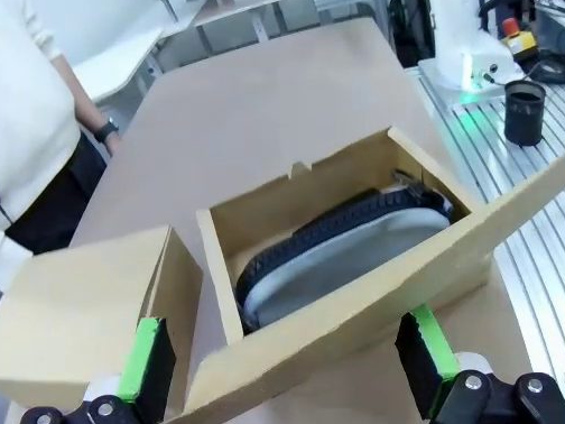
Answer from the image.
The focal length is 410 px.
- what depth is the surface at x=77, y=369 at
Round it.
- roughly 31 cm
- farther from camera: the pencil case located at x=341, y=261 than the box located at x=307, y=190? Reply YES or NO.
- NO
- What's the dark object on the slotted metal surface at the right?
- It's a black cylindrical container that looks like a cup.
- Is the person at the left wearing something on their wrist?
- Yes, a dark band.
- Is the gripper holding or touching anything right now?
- It doesn't appear to be gripping anything, though its fingers are close to the cardboard.
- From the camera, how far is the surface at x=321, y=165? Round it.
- roughly 46 cm
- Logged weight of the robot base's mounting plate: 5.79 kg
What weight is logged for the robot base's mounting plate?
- 5.79 kg
